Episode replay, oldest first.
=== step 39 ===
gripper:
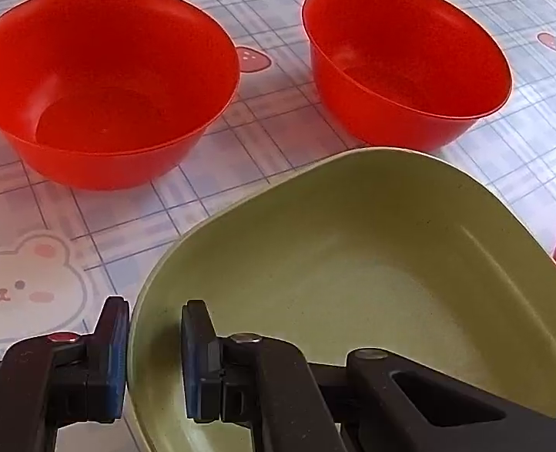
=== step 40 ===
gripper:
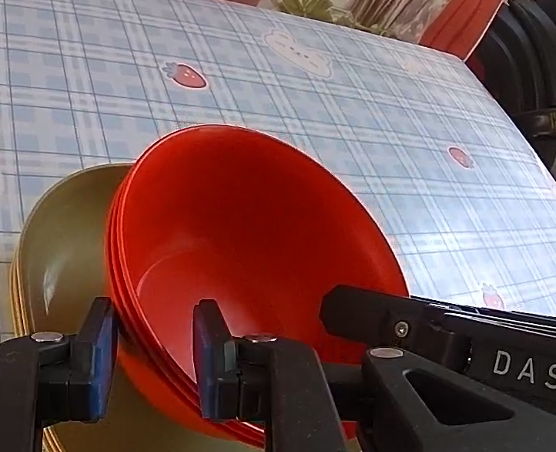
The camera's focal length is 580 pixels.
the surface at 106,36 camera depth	0.33 metres
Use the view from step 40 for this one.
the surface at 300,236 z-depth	0.21 metres
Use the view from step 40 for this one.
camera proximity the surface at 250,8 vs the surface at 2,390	the surface at 2,390
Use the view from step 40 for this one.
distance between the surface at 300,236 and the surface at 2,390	0.14 metres
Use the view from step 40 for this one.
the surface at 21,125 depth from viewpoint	0.25 metres
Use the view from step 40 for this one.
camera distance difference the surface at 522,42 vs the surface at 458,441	0.76 metres
